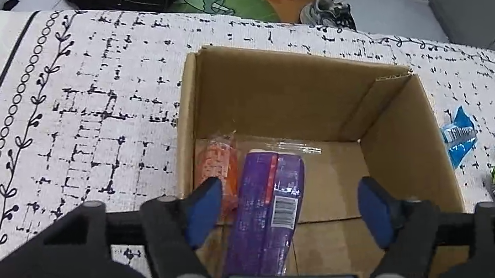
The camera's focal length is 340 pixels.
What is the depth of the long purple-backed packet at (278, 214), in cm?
21.9
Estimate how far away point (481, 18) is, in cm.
116.9
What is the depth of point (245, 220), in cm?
20.9
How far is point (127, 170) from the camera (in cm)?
23.0
